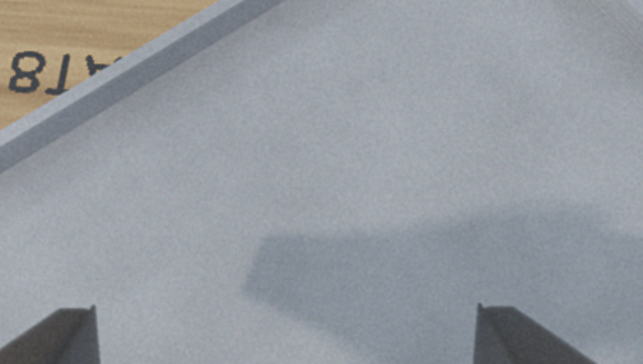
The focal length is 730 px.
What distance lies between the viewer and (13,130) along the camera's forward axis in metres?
0.162

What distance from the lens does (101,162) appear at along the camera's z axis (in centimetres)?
17.2

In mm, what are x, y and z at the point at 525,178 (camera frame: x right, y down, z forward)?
(48, -1, 175)

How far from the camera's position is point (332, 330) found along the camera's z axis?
0.524 feet

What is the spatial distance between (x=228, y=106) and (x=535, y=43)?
7.9cm

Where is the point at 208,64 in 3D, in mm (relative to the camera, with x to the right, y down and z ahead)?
(-28, -29, 182)

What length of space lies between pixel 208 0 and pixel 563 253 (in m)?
0.109

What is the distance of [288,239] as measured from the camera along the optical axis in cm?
16.7

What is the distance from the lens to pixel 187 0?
192 mm

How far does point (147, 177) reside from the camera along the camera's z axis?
171 millimetres

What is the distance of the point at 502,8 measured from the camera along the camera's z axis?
19.2 centimetres

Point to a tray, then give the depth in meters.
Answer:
(344, 238), 0.167 meters

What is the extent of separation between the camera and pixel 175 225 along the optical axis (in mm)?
167
